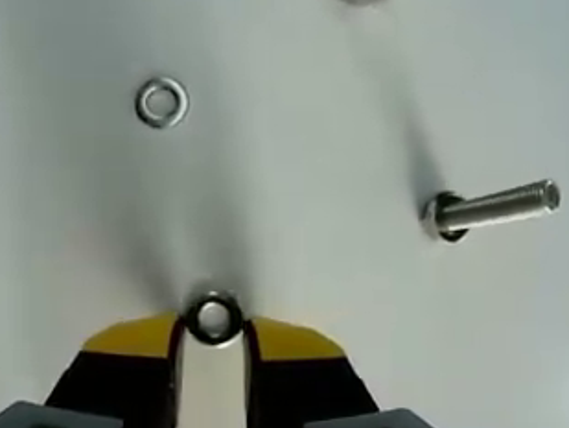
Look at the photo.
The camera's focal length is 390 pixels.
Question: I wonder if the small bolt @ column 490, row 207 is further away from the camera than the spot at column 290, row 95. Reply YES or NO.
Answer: NO

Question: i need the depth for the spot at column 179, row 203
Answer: around 12.8 centimeters

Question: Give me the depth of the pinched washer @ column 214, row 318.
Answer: around 12.7 centimeters

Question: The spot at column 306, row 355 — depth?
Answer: around 9.5 centimeters

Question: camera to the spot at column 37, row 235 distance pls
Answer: around 11.6 centimeters

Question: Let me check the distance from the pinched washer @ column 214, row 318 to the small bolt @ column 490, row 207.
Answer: around 9.7 centimeters

